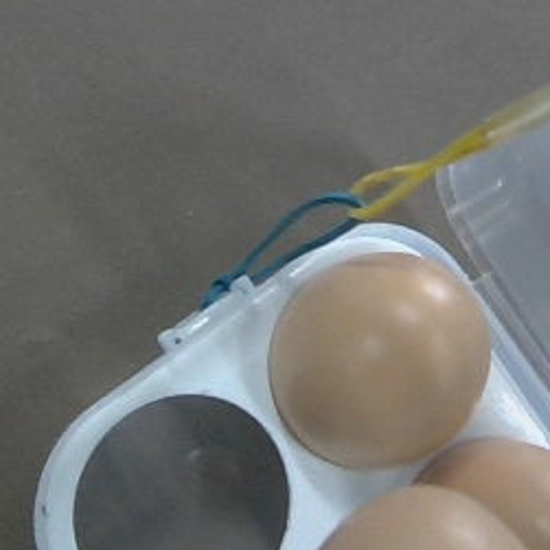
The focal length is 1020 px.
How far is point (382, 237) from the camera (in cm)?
21.9
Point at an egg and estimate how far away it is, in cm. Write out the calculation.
Location: (382, 347)
Opposite edges: (270, 360), (489, 360)
Apparent size = 489 - 270 = 219 px
True size ≈ 4.3 cm
Distance = focal length · true size / apparent size = 1020 · 4.3 / 219 = 20.0 cm
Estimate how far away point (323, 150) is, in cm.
25.4
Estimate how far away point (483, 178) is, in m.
0.218
